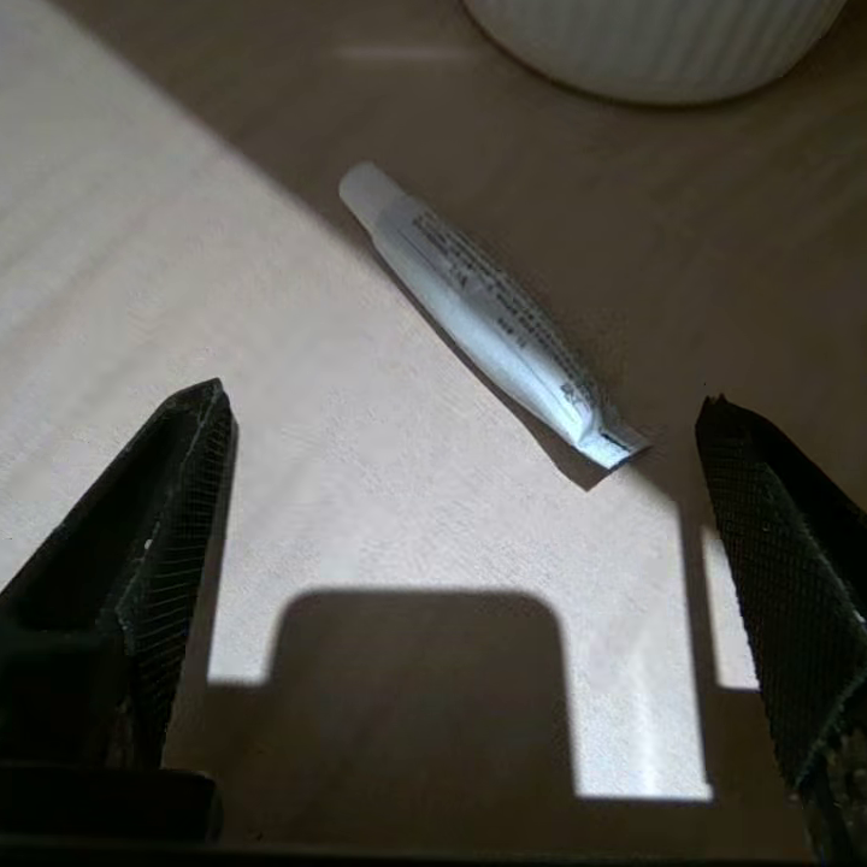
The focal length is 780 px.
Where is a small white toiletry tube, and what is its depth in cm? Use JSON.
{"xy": [491, 313], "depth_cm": 13.5}
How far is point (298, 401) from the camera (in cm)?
13.5
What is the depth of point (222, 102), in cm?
16.6
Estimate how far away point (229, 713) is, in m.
0.114
